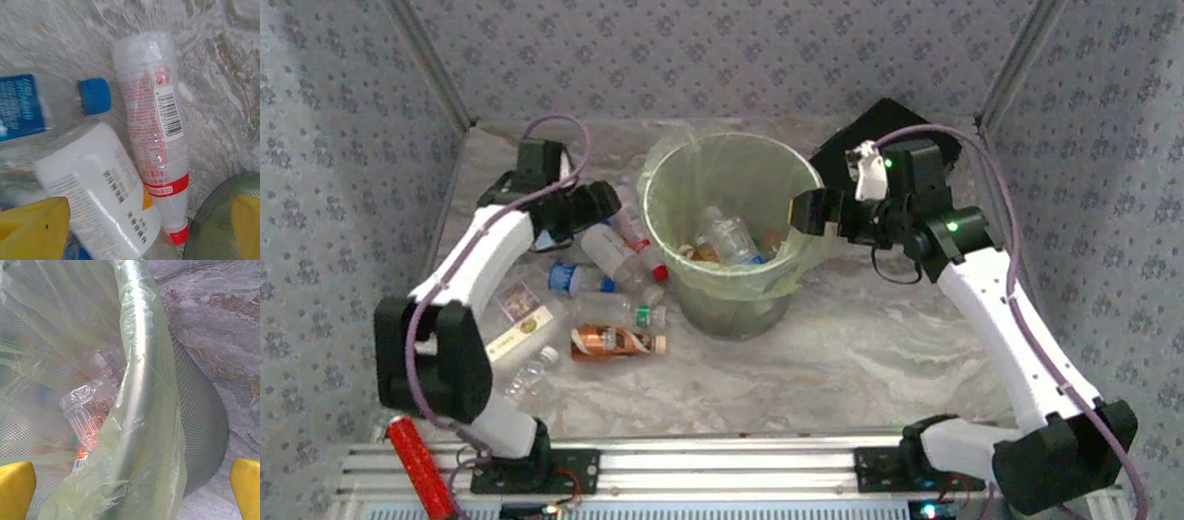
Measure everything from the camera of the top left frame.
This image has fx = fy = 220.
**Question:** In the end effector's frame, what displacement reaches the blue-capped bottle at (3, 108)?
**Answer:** The hand-frame displacement from the fingertips to the blue-capped bottle at (3, 108) is 9.3 cm to the left, 2.2 cm up and 6.0 cm forward.

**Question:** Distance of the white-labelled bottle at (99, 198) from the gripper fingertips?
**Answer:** From the fingertips, the distance to the white-labelled bottle at (99, 198) comes to 6.7 cm.

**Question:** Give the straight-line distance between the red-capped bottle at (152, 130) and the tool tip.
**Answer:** The straight-line distance between the gripper tips and the red-capped bottle at (152, 130) is 9.8 cm.

